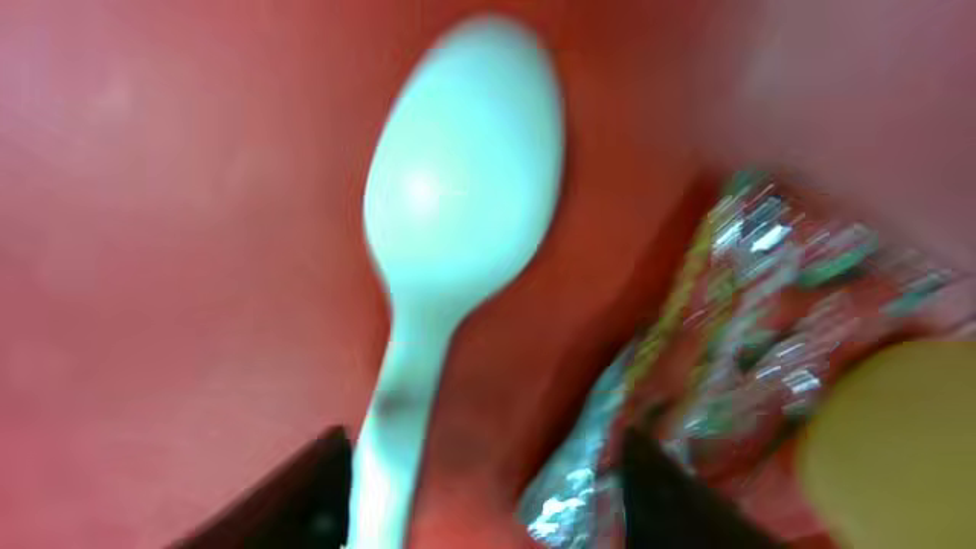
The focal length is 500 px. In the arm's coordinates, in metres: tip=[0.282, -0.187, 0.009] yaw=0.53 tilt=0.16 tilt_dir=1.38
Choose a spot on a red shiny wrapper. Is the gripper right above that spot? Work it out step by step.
Red shiny wrapper: at (749, 305)
Going straight down, the gripper lands at: (477, 399)
Gap right in the image ≈ 0.058 m
Gap up in the image ≈ 0.023 m
Image right, in the arm's axes = (cos(yaw), sin(yaw)) = (cos(0.53), sin(0.53)) = (0.863, 0.506)
Image up, in the arm's axes = (-sin(yaw), cos(yaw)) = (-0.506, 0.863)
Move = gap right × image right + gap up × image up = 0.058 × (0.863, 0.506) + 0.023 × (-0.506, 0.863) = (0.038, 0.049) m
Target = tip + move = (0.282, -0.187) + (0.038, 0.049) = (0.320, -0.138) m
Distance to move = √(0.038² + 0.049²) = 0.062 m
Lined up (within 0.02 m)? 0.062 ≥ 0.02, so no
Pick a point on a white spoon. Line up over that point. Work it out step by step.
White spoon: at (456, 168)
Going straight down, the gripper lands at: (477, 399)
Gap right in the image ≈ -0.006 m
Gap up in the image ≈ 0.052 m
Image right, in the arm's axes = (cos(yaw), sin(yaw)) = (cos(0.53), sin(0.53)) = (0.863, 0.506)
Image up, in the arm's axes = (-sin(yaw), cos(yaw)) = (-0.506, 0.863)
Move = gap right × image right + gap up × image up = -0.006 × (0.863, 0.506) + 0.052 × (-0.506, 0.863) = (-0.031, 0.042) m
Target = tip + move = (0.282, -0.187) + (-0.031, 0.042) = (0.251, -0.145) m
Distance to move = √((-0.031)² + 0.042²) = 0.052 m
Lined up before the move (within 0.02 m)? 0.052 ≥ 0.02, so no
